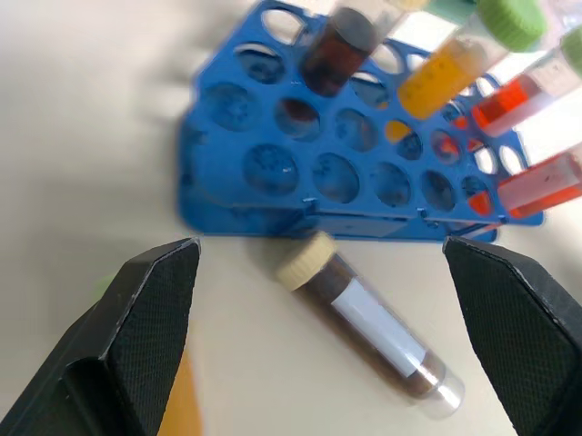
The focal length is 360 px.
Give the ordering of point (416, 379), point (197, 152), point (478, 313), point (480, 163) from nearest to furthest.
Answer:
point (478, 313)
point (197, 152)
point (416, 379)
point (480, 163)

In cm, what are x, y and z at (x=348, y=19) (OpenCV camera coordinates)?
(2.5, -9.0, 16.1)

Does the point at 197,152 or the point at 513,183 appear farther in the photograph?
the point at 513,183

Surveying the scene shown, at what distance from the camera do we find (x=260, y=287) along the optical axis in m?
0.190

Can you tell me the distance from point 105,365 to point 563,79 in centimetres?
26.5

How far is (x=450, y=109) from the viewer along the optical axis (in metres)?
0.254

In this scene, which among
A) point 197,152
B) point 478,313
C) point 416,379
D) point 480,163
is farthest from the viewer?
point 480,163

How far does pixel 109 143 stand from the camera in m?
0.182

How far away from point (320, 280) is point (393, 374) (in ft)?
0.215

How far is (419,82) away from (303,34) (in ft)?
0.245

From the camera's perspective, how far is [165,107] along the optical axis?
0.668 feet

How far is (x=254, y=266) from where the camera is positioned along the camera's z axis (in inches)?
7.60

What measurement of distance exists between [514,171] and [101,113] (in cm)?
28.8

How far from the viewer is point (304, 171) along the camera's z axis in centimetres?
17.6

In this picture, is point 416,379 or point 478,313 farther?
point 416,379

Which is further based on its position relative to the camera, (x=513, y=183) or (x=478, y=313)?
(x=513, y=183)

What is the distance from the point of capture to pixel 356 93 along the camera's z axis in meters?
0.221

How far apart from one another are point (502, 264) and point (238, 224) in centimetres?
13.7

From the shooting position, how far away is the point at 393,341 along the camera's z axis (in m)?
0.187

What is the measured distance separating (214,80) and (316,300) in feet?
0.394

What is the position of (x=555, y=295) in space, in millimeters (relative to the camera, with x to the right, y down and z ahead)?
(49, 14, 66)

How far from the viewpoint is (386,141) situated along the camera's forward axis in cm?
20.8

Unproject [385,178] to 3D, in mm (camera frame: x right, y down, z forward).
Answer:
(51, -23, 202)
